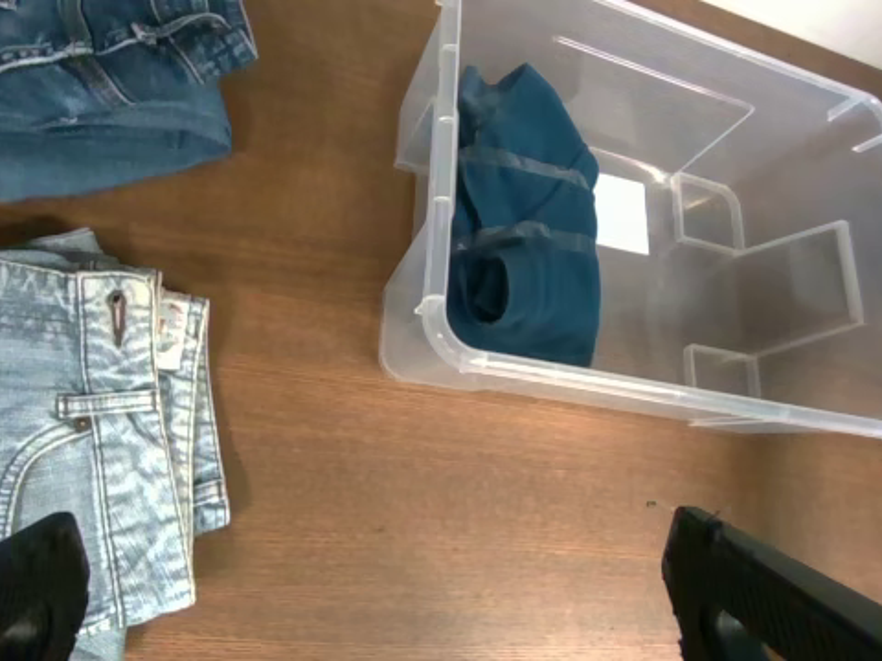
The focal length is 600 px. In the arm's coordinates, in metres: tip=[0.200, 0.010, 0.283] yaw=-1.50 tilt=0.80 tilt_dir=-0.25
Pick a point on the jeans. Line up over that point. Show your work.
Jeans: at (37, 98)
Going straight down, the gripper lands at: (231, 516)
Error right in the image ≈ -0.129 m
Error up in the image ≈ 0.227 m
Image right, in the arm's axes = (cos(yaw), sin(yaw)) = (cos(-1.50), sin(-1.50)) = (0.071, -0.997)
Image up, in the arm's axes = (-sin(yaw), cos(yaw)) = (0.997, 0.071)
Move = error right * image right + error up * image up = -0.129 * (0.071, -0.997) + 0.227 * (0.997, 0.071) = (0.217, 0.145) m
New position = tip + move = (0.200, 0.010) + (0.217, 0.145) = (0.417, 0.155) m
Length of the move = sqrt(0.217^2 + 0.145^2) = 0.261 m
Lined up already (within 0.02 m)? 0.261 >= 0.02, so no
